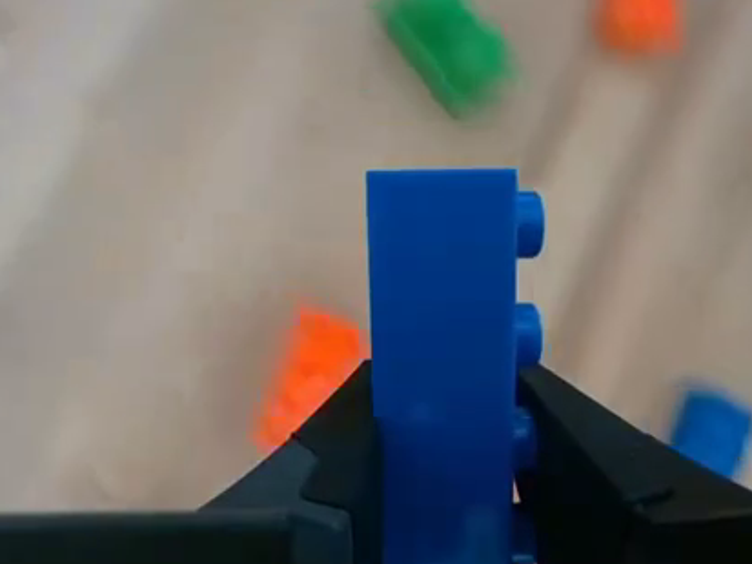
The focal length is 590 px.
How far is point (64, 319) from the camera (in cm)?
24.8
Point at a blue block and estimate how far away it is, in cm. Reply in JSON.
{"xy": [439, 361], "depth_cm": 8.1}
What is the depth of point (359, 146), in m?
0.275
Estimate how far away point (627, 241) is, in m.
0.307
